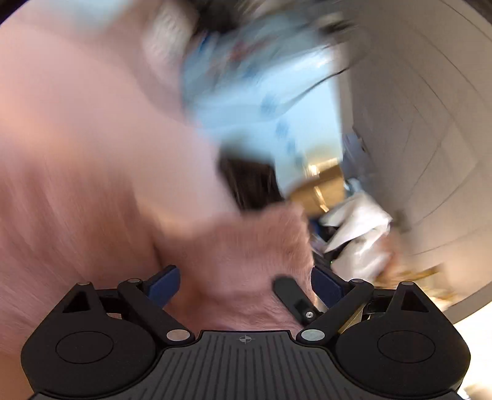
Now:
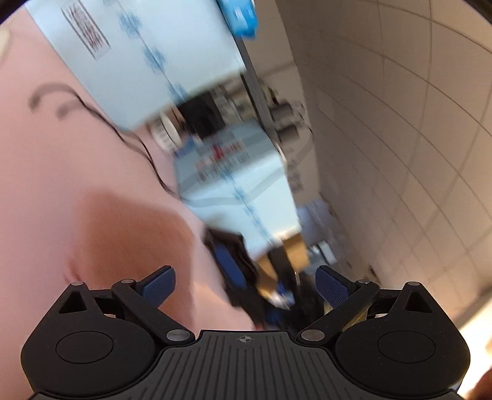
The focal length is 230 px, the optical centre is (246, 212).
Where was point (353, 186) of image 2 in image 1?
[389, 123]
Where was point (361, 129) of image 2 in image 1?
[400, 65]
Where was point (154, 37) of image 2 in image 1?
out of view
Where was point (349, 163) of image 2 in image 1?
[385, 98]
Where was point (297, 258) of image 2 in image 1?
[332, 193]
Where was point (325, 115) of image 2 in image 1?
[361, 46]
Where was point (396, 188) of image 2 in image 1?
[435, 132]
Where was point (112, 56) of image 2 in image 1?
out of view
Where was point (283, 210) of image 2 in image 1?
[323, 132]
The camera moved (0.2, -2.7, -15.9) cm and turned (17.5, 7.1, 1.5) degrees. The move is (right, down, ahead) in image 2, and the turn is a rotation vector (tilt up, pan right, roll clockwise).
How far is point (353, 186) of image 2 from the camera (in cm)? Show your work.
Same point in image 1: (389, 123)
Lens distortion: too large to triangulate
Estimated depth ~ 389.5 cm
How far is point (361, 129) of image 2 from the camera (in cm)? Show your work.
Same point in image 1: (400, 65)
Lens distortion: too large to triangulate
Estimated depth ~ 278.0 cm
